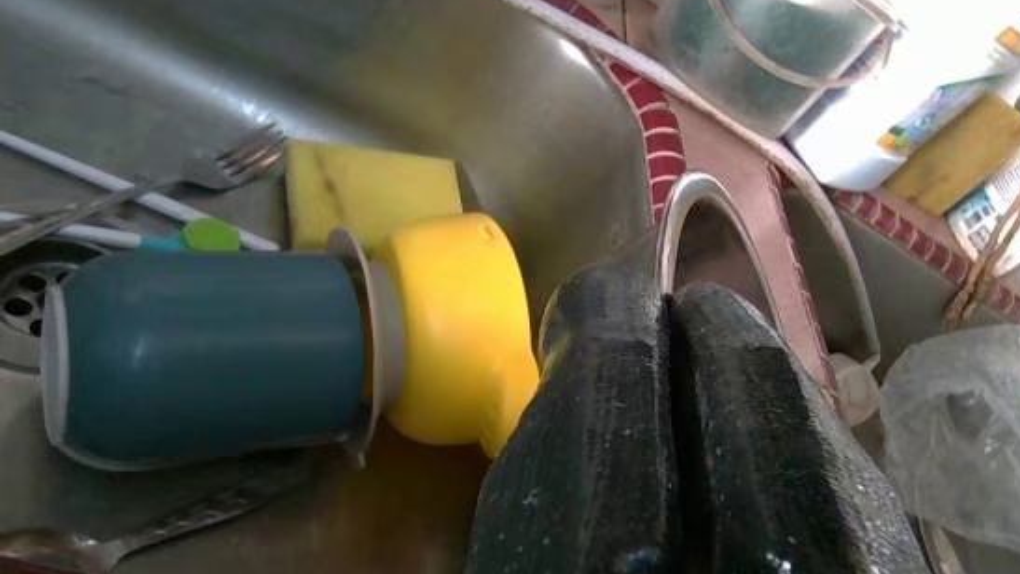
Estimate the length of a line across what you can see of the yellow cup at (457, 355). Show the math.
True span ≈ 9.9 cm
Opposite edges: (443, 215), (467, 445)
Apparent span = √((467 - 443)² + (445 - 215)²) = 231 px
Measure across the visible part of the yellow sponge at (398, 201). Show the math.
True span ≈ 9.2 cm
Opposite edges: (287, 193), (462, 207)
Apparent span = √((462 - 287)² + (207 - 193)²) = 176 px
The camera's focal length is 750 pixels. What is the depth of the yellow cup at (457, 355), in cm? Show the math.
Distance = focal length · true span / apparent span = 750 · 9.9 / 231 = 32.1 cm
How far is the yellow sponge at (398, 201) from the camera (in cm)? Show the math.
Distance = focal length · true span / apparent span = 750 · 9.2 / 176 = 39.2 cm
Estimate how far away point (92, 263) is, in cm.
26.2
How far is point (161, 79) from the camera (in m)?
0.390
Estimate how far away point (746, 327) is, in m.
0.079
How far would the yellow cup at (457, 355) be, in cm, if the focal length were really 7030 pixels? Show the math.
Distance = focal length · true span / apparent span = 7030 · 9.9 / 231 = 301.3 cm
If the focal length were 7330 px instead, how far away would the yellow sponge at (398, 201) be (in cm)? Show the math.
Distance = focal length · true span / apparent span = 7330 · 9.2 / 176 = 383.2 cm
